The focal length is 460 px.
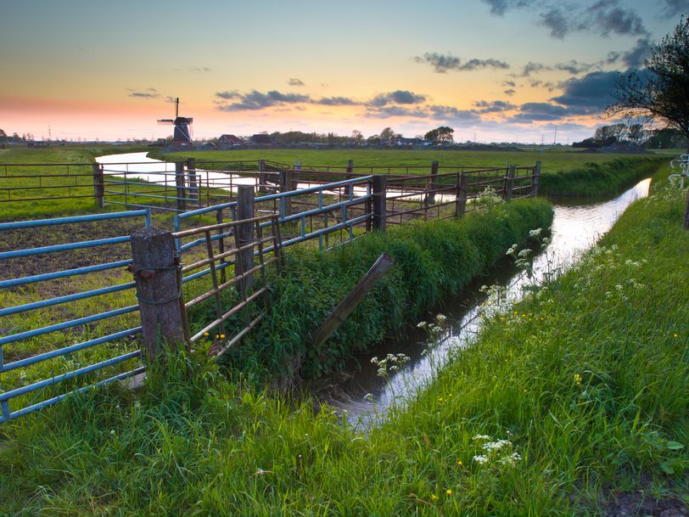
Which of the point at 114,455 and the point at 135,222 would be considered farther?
the point at 135,222

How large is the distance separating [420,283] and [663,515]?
5580 millimetres

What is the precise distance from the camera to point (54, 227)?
11.5m

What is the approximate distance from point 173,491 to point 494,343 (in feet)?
11.7

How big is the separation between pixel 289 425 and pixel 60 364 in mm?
2053

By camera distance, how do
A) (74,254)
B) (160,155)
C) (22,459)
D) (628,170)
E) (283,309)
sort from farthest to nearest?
(160,155) → (628,170) → (74,254) → (283,309) → (22,459)

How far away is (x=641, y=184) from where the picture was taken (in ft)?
121

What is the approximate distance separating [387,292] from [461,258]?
304cm

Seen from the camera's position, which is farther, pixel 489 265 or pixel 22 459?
pixel 489 265

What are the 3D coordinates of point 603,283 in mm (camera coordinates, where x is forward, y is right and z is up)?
(6391, 3563, -338)

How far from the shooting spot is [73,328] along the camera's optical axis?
5348mm

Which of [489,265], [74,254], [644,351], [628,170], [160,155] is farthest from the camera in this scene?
[160,155]

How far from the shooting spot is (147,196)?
1533 cm

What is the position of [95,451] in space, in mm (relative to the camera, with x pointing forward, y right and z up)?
(3135, -1679, -1299)

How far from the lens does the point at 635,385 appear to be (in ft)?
12.4

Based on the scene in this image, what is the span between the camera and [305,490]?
9.23 feet

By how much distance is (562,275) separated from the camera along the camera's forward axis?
7387 millimetres

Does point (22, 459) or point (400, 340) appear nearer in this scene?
point (22, 459)

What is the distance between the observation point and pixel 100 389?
3.59 metres

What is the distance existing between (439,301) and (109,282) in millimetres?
5650

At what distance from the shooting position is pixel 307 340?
5660mm

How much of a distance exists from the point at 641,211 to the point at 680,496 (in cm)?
1377

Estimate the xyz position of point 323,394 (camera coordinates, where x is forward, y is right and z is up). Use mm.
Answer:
(5418, -242, -1582)
